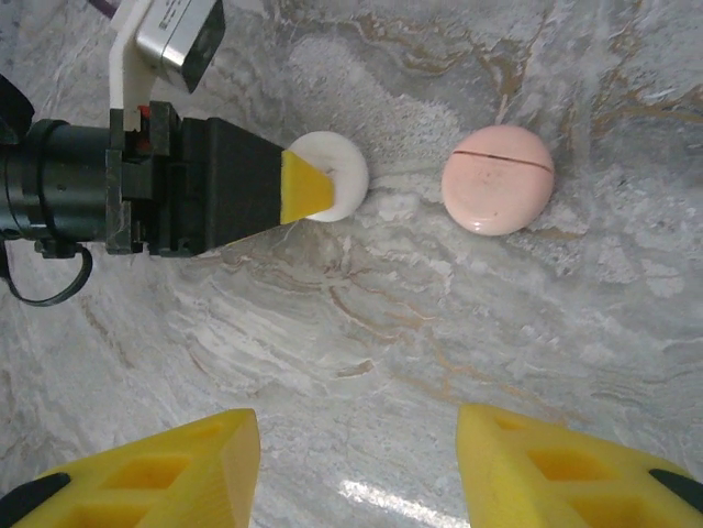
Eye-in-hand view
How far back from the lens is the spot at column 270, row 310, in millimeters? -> Maybe 278mm.
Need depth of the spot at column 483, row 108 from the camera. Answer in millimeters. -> The camera is 216mm from the spot at column 483, row 108.
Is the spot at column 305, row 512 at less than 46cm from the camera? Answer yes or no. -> yes
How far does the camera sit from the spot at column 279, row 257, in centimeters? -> The camera is 28.0cm from the spot at column 279, row 257.
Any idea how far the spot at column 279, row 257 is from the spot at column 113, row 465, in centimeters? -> Close to 21.6cm.
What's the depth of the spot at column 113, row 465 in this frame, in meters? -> About 0.067m.
